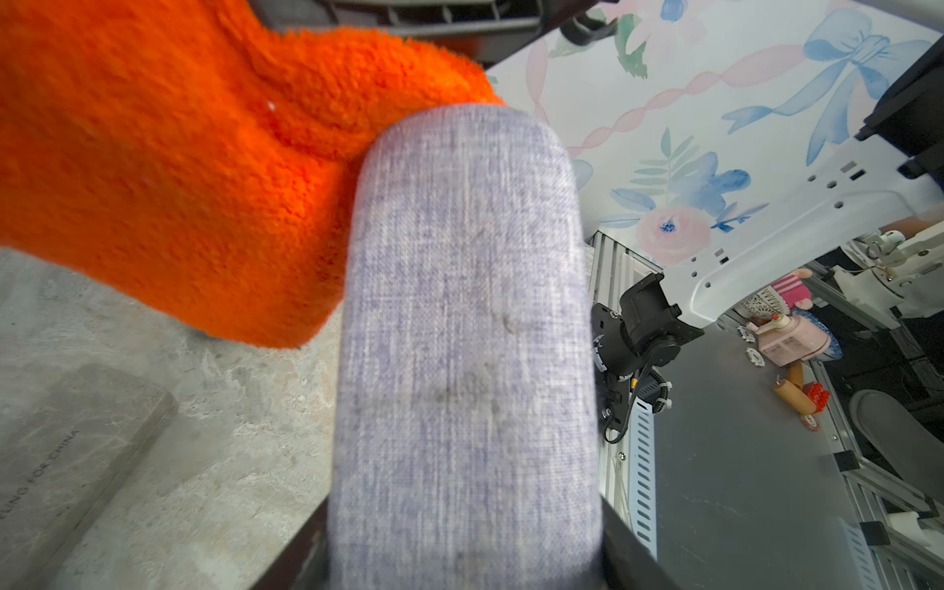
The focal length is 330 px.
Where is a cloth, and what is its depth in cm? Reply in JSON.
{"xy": [467, 496], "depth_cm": 6.2}
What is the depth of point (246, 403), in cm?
31.4
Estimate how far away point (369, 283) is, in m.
0.075
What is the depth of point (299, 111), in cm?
8.2
